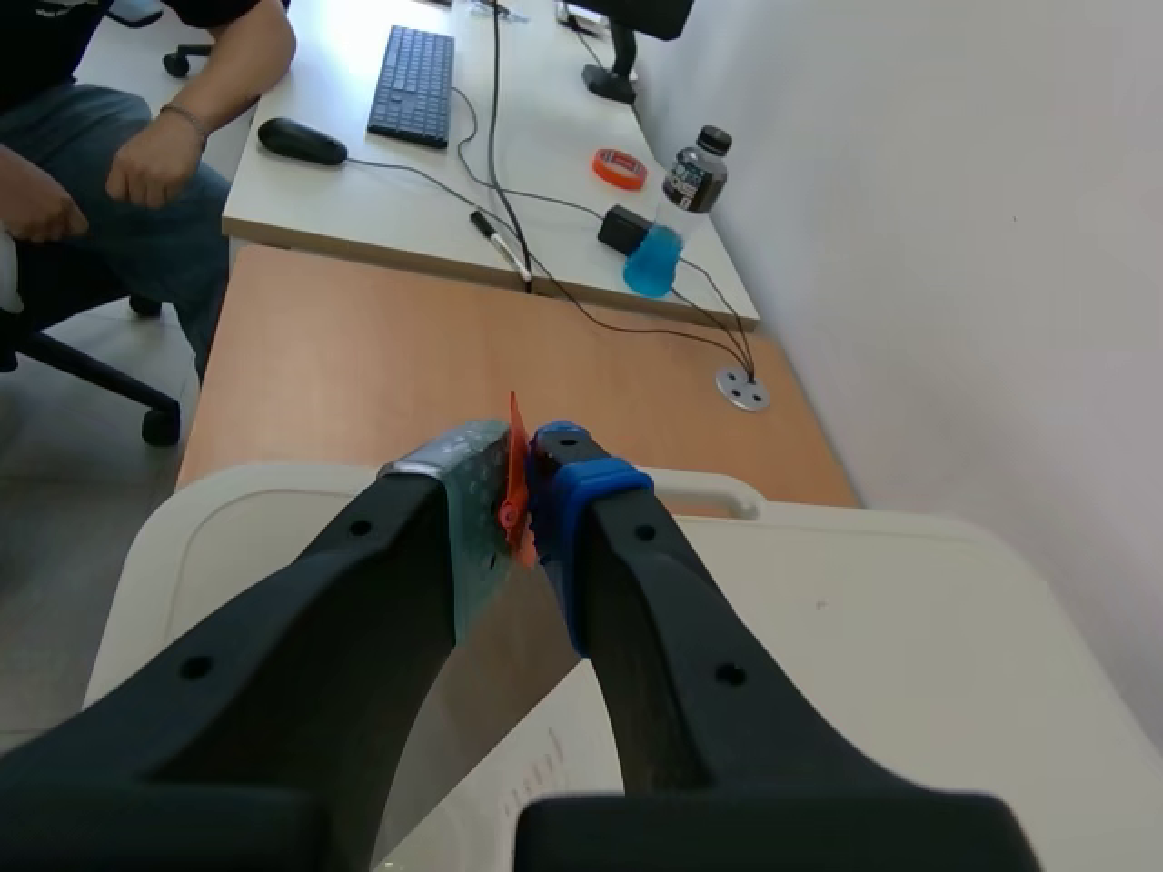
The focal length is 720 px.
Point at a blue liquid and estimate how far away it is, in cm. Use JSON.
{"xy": [651, 267], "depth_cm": 92.6}
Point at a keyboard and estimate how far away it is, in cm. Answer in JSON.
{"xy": [409, 108], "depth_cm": 103.4}
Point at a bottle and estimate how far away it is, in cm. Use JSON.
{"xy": [696, 180], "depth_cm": 82.6}
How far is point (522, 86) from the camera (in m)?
1.263
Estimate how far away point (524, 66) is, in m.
1.324
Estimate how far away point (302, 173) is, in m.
0.859
